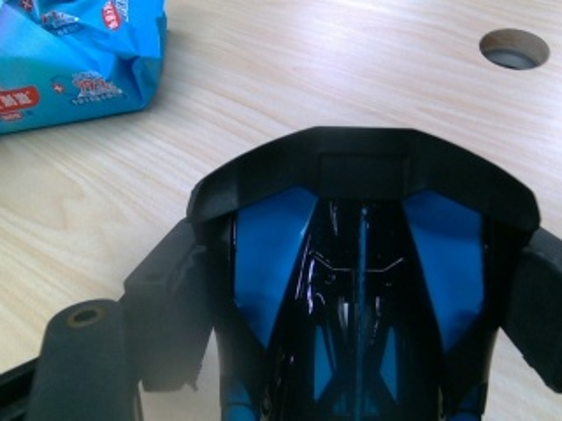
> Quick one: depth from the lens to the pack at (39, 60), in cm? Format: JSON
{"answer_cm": 24.6}
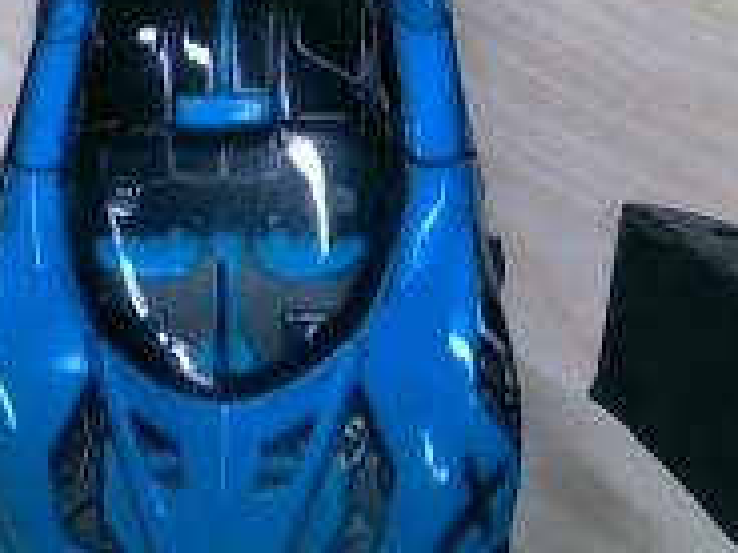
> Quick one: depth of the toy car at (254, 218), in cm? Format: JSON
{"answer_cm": 10.9}
